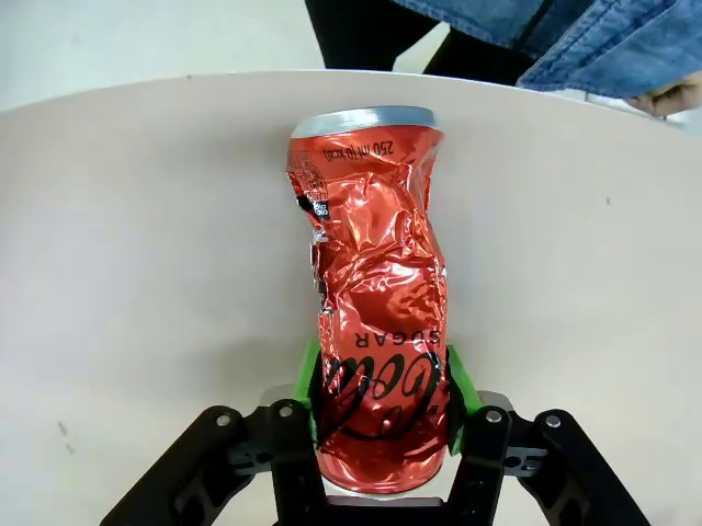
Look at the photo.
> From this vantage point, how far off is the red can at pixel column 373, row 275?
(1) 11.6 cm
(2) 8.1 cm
(1)
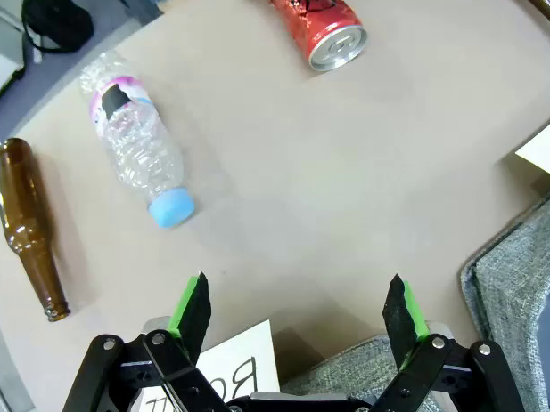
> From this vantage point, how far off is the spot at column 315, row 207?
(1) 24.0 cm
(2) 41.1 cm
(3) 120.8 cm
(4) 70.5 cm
(1)
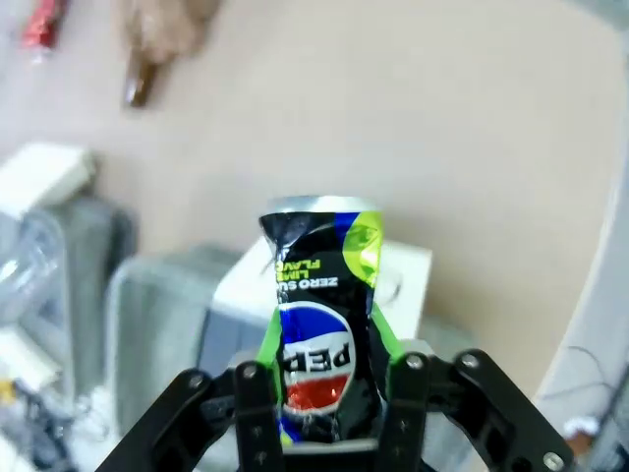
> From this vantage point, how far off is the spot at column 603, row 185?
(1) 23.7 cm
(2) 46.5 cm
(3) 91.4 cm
(1)
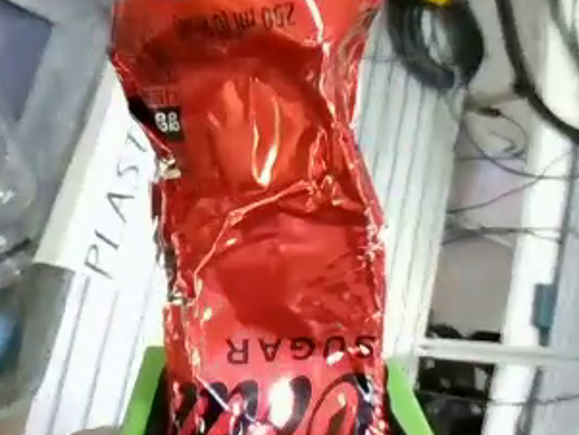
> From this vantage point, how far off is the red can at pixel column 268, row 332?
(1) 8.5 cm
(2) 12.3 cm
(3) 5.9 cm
(2)
